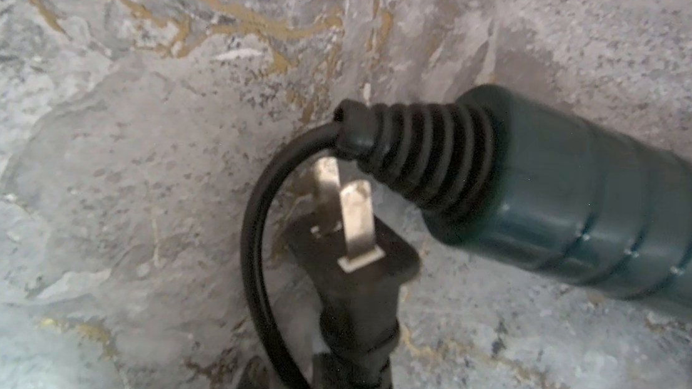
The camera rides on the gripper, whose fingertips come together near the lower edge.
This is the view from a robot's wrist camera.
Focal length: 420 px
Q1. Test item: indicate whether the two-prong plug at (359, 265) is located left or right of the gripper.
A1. Right for the two-prong plug at (359, 265).

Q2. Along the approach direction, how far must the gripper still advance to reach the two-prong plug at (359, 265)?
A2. The two-prong plug at (359, 265): 0.7 centimetres.

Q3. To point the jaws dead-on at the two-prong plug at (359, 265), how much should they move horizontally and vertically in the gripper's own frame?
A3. It's 1.3 centimetres right and 2.6 centimetres up.

